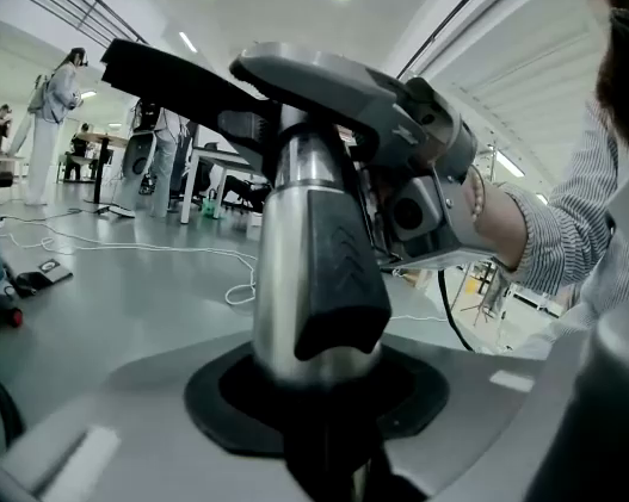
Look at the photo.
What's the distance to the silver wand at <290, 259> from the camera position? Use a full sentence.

The silver wand at <290, 259> lies at roughly 5.5 centimetres from the camera.

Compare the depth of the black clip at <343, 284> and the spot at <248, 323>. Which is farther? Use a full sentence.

Checking the black clip at <343, 284> against the spot at <248, 323>, the farther from the camera turns out to be the spot at <248, 323>.

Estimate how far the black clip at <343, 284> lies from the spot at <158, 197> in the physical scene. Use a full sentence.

Taking depth into account, the spot at <158, 197> and the black clip at <343, 284> are 192.7 centimetres apart.

